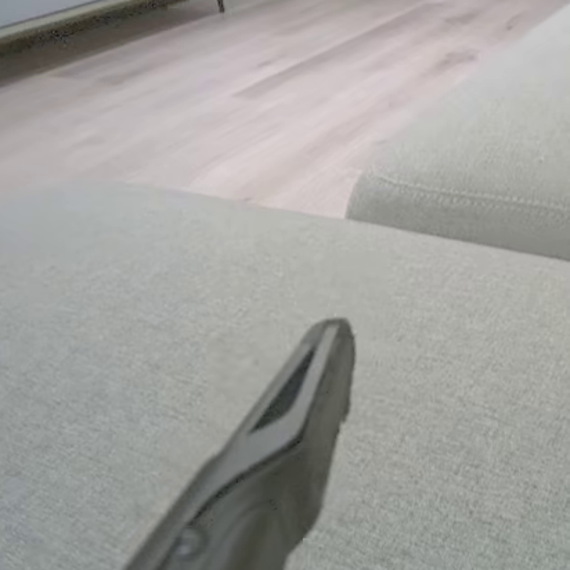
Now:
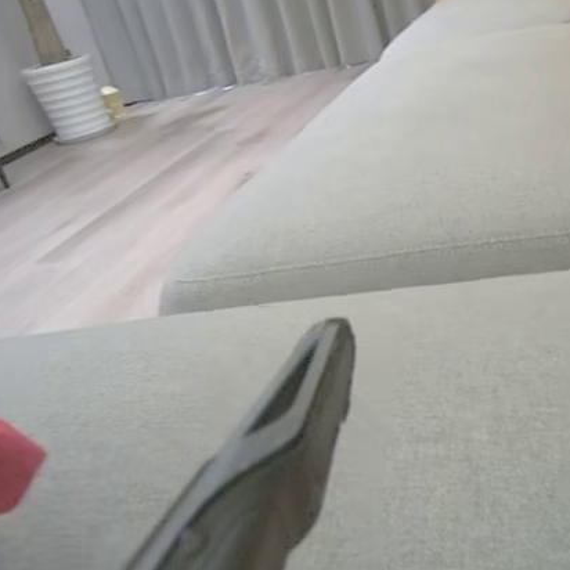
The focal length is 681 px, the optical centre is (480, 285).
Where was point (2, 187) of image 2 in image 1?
[217, 10]
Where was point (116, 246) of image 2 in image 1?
[308, 99]
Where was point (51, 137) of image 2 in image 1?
out of view
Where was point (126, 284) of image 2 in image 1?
[310, 141]
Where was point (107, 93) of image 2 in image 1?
out of view
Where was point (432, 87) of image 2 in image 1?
out of view
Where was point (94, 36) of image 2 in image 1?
out of view
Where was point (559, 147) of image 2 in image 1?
out of view
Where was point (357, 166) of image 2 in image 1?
out of view
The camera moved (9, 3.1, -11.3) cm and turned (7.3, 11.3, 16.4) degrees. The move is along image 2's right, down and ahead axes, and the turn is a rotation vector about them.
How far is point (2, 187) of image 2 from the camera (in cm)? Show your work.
Match in image 1: (217, 10)
Lens distortion: too large to triangulate
Depth ≈ 277.6 cm
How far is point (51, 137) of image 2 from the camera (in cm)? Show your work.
Match in image 1: out of view, so can't triangulate
Depth ≈ 342.7 cm
